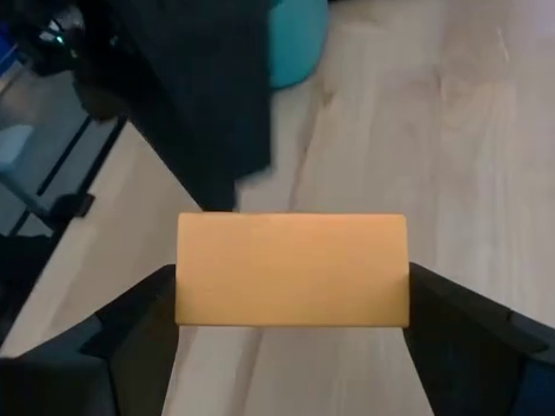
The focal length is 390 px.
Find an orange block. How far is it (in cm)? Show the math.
Pixel: (279, 268)
Edges: (177, 269), (408, 270)
Size in the image = sqrt((408 - 177)**2 + (270 - 269)**2) = 231 px
Physical size ~ 5.8 cm
Depth = focal length * physical size / size in the image = 390 * 5.8 / 231 = 9.8 cm
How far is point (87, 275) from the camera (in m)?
0.324
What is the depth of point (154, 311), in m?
0.083
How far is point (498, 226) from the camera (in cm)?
21.2
